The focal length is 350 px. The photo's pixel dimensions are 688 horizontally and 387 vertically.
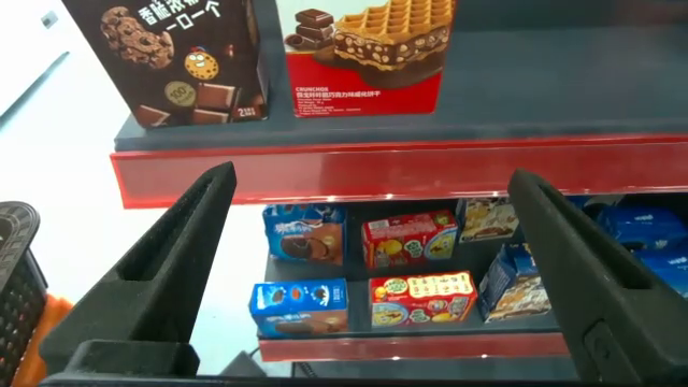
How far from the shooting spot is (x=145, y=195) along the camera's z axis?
0.261 meters

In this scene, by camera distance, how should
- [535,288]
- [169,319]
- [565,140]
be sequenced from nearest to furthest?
[169,319] < [565,140] < [535,288]

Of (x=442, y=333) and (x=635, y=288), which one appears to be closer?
(x=635, y=288)

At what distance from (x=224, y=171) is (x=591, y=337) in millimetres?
114

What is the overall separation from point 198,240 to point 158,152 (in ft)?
0.598

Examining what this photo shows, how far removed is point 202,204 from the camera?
10.2cm

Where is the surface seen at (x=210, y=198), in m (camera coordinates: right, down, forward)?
(-0.040, 0.000, 0.106)

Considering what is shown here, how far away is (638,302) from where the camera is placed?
7.5cm

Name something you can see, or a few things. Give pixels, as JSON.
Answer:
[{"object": "brown cookie box", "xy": [176, 59]}]

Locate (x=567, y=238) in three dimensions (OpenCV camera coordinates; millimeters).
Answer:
(59, 11, 94)

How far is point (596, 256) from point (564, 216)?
16mm

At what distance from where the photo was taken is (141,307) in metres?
0.072

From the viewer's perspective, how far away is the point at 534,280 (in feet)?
1.513

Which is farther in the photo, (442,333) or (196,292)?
(442,333)

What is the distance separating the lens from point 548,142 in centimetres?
23.2

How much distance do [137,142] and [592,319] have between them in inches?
10.70

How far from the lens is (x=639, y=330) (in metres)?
0.070

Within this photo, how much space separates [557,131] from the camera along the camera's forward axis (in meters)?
0.232
